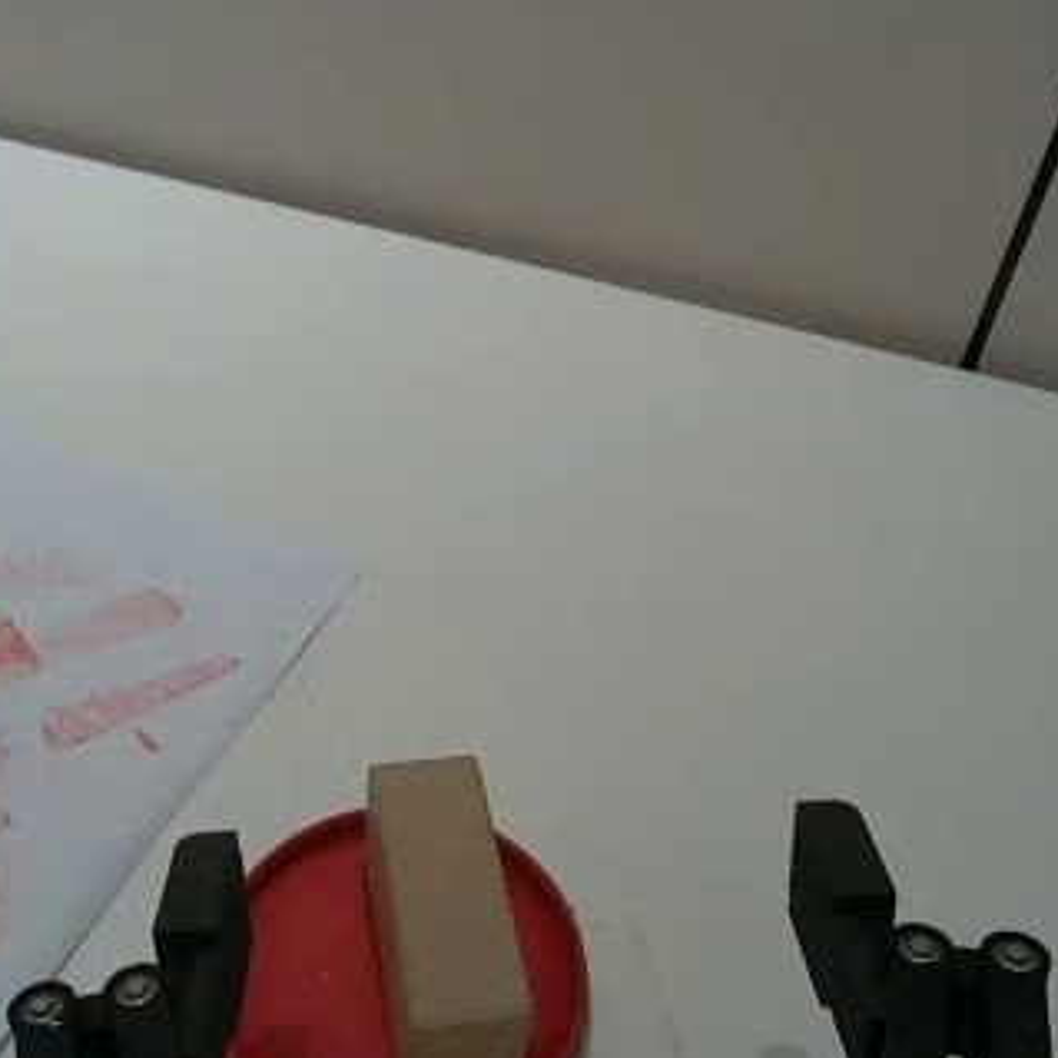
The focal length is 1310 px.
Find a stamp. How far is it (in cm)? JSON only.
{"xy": [442, 930], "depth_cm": 18.6}
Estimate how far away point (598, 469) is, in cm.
33.8
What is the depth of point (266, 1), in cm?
39.7
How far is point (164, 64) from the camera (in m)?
0.417
